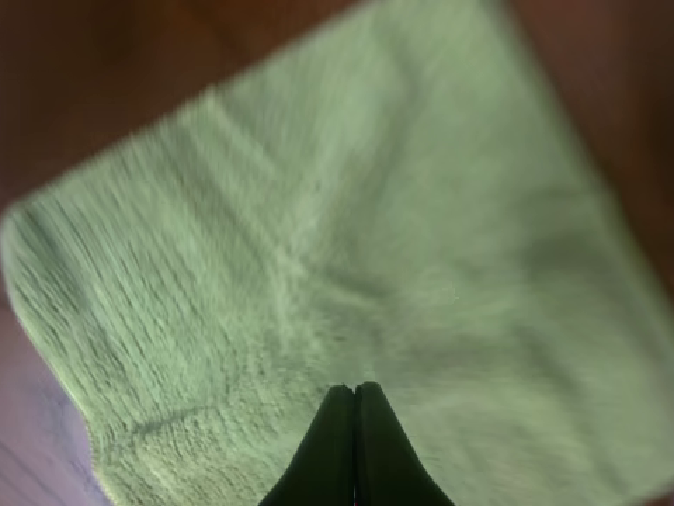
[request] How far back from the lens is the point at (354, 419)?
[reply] 7.6 centimetres.
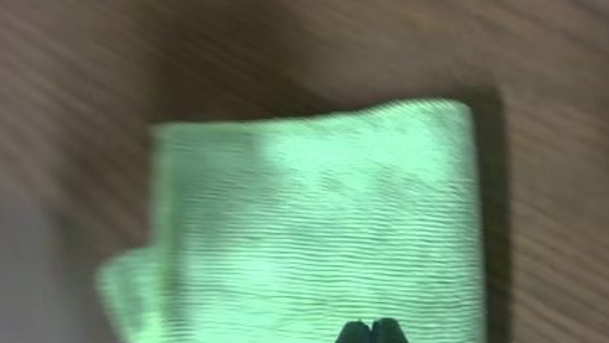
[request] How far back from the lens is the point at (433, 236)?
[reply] 18.6 centimetres.
